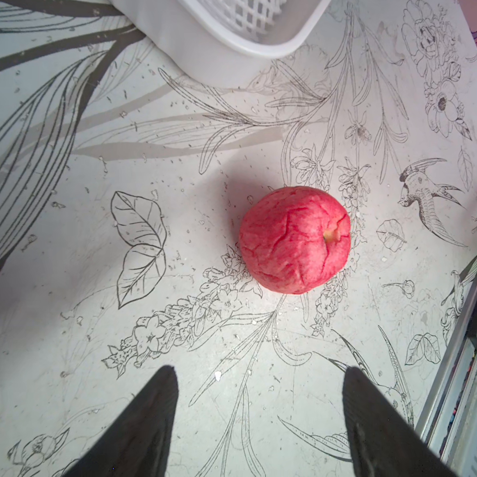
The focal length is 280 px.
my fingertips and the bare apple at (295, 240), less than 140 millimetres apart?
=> Yes
